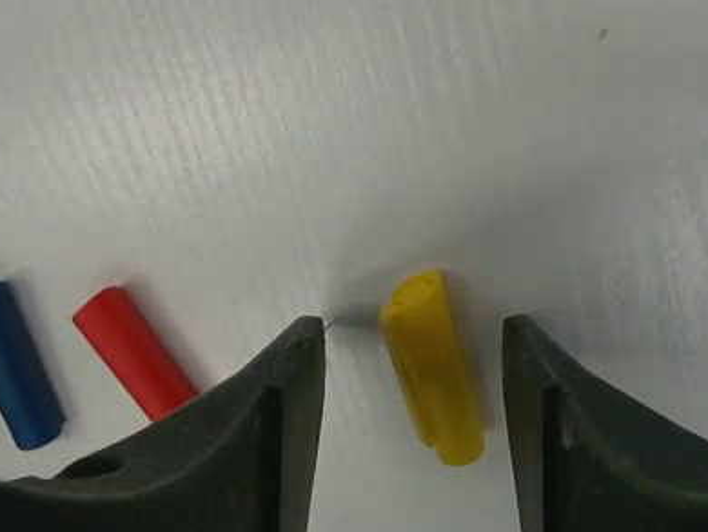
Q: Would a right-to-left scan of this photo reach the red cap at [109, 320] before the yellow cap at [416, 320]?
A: No
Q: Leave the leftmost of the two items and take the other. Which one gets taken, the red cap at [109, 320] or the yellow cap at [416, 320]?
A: The yellow cap
